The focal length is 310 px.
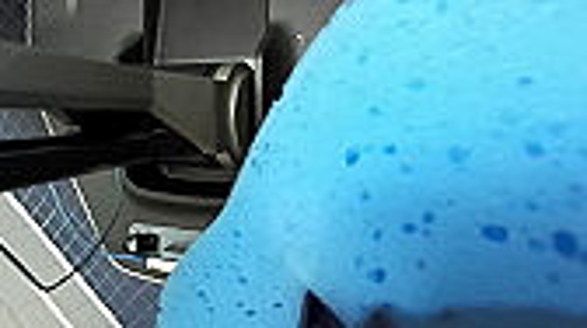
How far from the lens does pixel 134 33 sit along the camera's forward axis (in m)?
0.438

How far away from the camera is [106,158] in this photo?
0.231 m

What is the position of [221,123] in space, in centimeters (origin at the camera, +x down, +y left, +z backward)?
(-4.5, 6.6, -31.8)

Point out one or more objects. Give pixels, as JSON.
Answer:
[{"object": "sponge", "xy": [421, 165]}]

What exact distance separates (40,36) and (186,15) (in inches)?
9.90

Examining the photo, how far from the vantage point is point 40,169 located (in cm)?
18.7

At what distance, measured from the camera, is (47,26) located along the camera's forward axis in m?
0.482

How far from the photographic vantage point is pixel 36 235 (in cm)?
96.2

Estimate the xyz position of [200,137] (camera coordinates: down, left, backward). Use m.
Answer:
(-0.029, 0.083, -0.301)

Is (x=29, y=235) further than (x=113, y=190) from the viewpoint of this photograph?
Yes

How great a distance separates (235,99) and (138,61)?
0.217m

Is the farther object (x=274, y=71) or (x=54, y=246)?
(x=54, y=246)

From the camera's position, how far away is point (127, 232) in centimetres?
45.9

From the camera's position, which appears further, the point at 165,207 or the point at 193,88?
the point at 165,207

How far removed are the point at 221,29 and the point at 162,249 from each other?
33.0 centimetres

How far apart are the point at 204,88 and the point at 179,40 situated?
8.41 inches

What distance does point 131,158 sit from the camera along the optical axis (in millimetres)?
252

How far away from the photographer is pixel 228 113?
318mm
